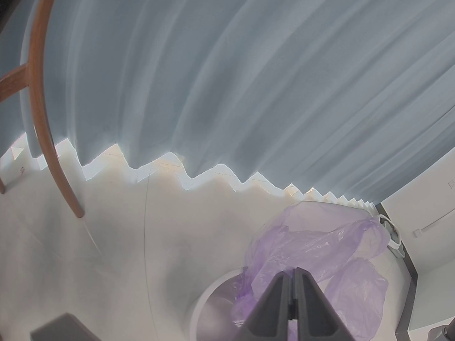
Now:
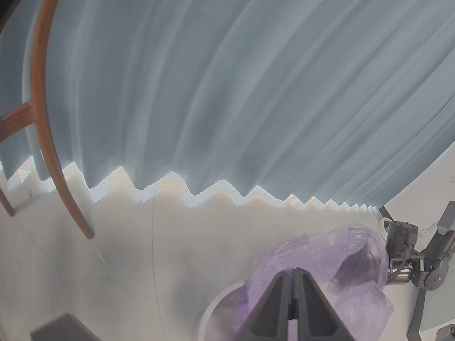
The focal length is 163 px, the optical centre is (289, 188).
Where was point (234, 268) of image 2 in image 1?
[229, 255]
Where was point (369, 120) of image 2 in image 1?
[376, 114]
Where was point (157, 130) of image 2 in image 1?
[157, 105]
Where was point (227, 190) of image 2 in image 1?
[225, 174]
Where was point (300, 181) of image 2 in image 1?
[301, 170]
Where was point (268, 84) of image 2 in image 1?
[277, 65]
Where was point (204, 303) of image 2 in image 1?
[196, 290]
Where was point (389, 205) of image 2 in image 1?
[386, 203]
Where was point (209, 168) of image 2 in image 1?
[209, 150]
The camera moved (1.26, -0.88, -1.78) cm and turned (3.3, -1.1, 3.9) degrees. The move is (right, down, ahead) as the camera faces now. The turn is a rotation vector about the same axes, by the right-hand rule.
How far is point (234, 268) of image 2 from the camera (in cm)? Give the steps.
Same point in image 1: (229, 255)
Lens distortion: too large to triangulate
Depth by eye ≈ 48.0 cm
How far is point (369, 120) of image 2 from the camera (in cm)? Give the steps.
Same point in image 1: (376, 114)
Lens distortion: too large to triangulate
Depth by eye ≈ 64.5 cm
